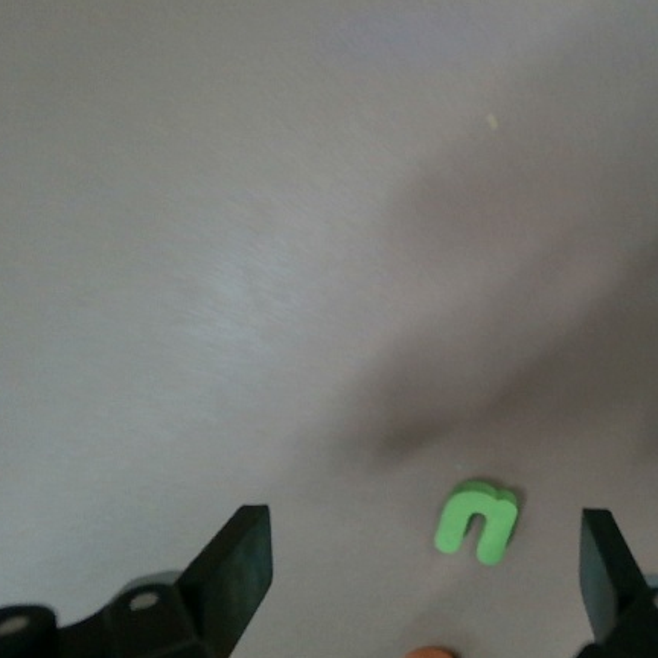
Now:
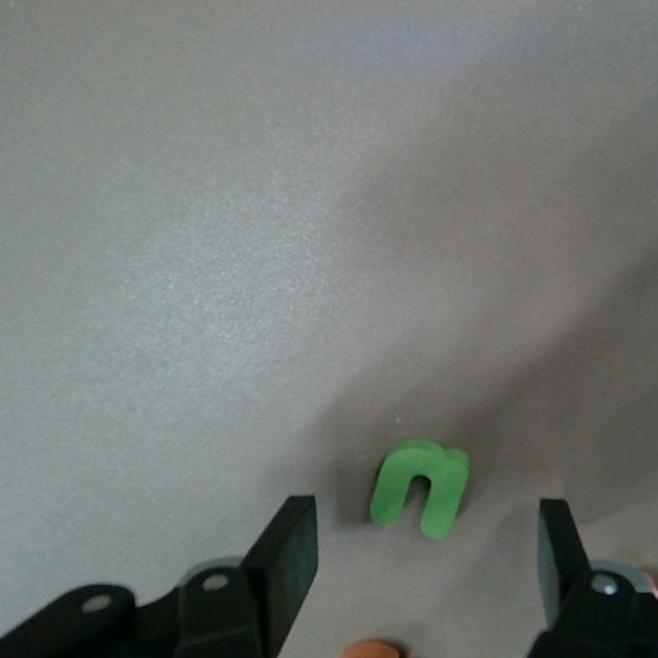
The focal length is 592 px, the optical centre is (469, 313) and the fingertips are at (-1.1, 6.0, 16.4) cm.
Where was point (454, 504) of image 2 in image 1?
[505, 537]
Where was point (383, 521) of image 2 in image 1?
[445, 549]
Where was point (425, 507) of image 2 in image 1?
[481, 539]
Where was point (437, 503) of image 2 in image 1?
[491, 536]
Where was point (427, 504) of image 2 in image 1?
[482, 537]
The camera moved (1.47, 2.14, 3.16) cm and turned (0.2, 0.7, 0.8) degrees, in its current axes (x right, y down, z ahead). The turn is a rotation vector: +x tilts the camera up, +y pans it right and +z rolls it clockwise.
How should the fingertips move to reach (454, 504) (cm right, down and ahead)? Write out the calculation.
In image 1: (505, 537)
Lens distortion: small
With the camera's turn undone = (505, 537) rotated by (-0.2, -0.7, -0.8) degrees = (501, 539)
Disparity in x = 501 − 454 = 47 px
Pixels from centre = 501 − 469 = 32 px
Depth = (focal length × move right − pixels from centre × move ahead) ÷ disparity = (592 × 1.47 − 32 × 3.16) ÷ 47 = (870.24 − 101.12) ÷ 47 = 769.12 ÷ 47 = 16.4 cm
Right of the camera = (x − centre x) × depth ÷ focal length = (454 − 469) × 16.4 ÷ 592 = -0.4 cm
Down from the camera = (y − centre y) × depth ÷ focal length = (504 − 313) × 16.4 ÷ 592 = 5.3 cm
From the fingertips = (right, down, depth) − fingertips = (-0.4, 5.3, 16.4) − (-1.1, 6.0, 16.4) = (0.7, -0.7, 0.0) cm
Between the fingers? yes
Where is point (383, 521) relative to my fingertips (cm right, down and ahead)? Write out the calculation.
In image 1: (445, 549)
Lens distortion: small
With the camera's turn undone = (445, 549) rotated by (-0.2, -0.7, -0.8) degrees = (441, 552)
Disparity in x = 441 − 383 = 58 px
Pixels from centre = 441 − 469 = -28 px
Depth = (focal length × move right − pixels from centre × move ahead) ÷ disparity = (592 × 1.47 − (-28) × 3.16) ÷ 58 = (870.24 − (-88.48)) ÷ 58 = 958.72 ÷ 58 = 16.5 cm
Right of the camera = (x − centre x) × depth ÷ focal length = (383 − 469) × 16.5 ÷ 592 = -2.4 cm
Down from the camera = (y − centre y) × depth ÷ focal length = (521 − 313) × 16.5 ÷ 592 = 5.8 cm
From the fingertips = (right, down, depth) − fingertips = (-2.4, 5.8, 16.5) − (-1.1, 6.0, 16.4) = (-1.3, -0.2, 0.1) cm
Between the fingers? yes
